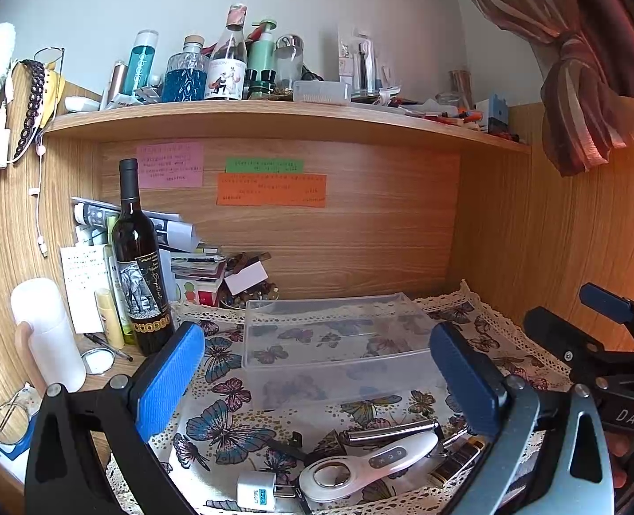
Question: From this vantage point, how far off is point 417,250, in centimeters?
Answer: 59.0 centimeters

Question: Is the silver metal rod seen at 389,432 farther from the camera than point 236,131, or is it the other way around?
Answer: point 236,131

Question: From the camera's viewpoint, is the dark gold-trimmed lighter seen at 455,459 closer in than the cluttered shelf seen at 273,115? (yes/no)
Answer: yes

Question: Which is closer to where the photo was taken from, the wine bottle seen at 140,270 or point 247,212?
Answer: the wine bottle seen at 140,270

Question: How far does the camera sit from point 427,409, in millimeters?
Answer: 281 millimeters

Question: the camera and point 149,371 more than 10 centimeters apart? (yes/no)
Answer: no

